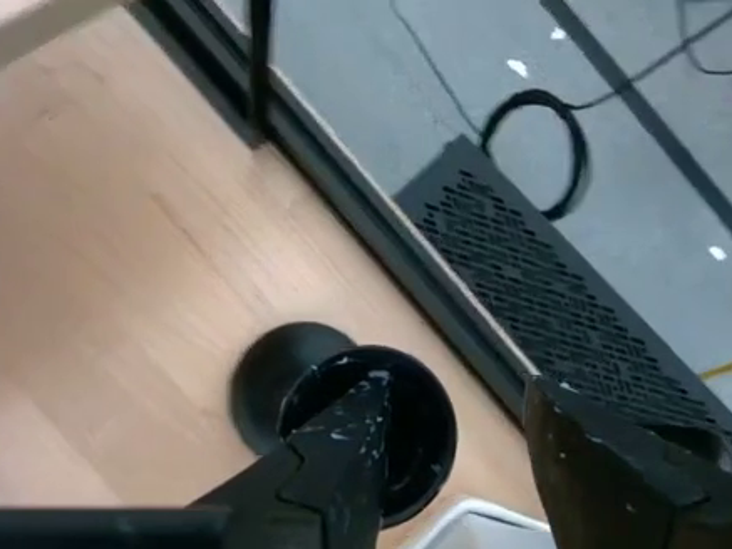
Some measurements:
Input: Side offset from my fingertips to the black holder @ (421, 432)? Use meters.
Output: left by 0.007
